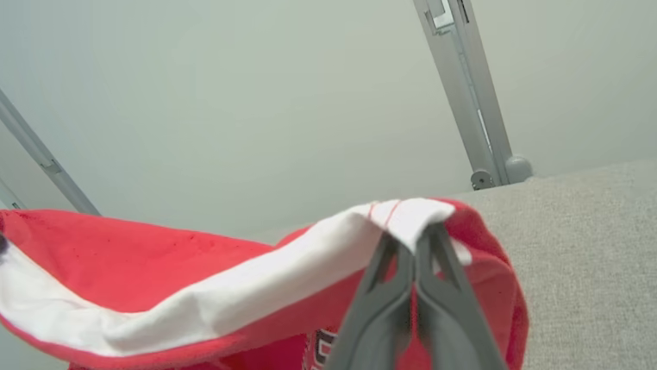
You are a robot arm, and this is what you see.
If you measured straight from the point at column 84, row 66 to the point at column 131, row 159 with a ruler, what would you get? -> Approx. 21.1 cm.
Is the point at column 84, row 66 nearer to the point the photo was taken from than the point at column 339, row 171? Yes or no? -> No.
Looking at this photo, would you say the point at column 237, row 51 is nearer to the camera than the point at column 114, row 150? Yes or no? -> Yes.
